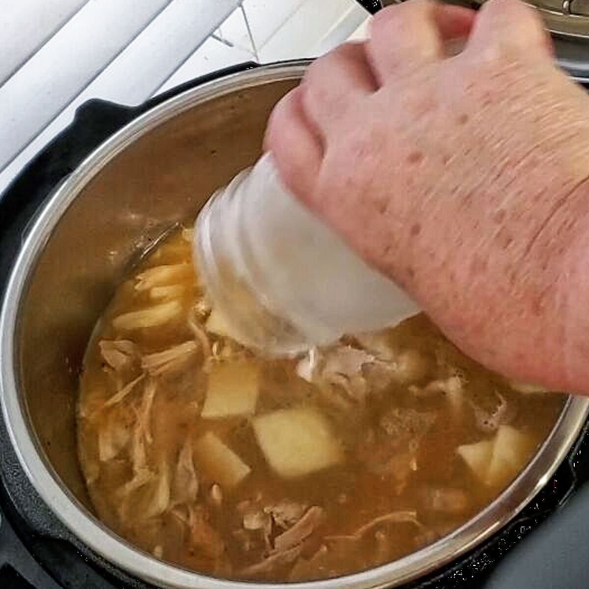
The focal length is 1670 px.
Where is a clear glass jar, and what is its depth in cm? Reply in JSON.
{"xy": [286, 270], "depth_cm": 58.5}
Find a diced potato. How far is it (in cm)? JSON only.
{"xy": [297, 441], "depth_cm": 70.2}
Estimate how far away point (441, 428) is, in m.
0.696
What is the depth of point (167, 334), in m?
0.741
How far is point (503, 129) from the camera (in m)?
0.498
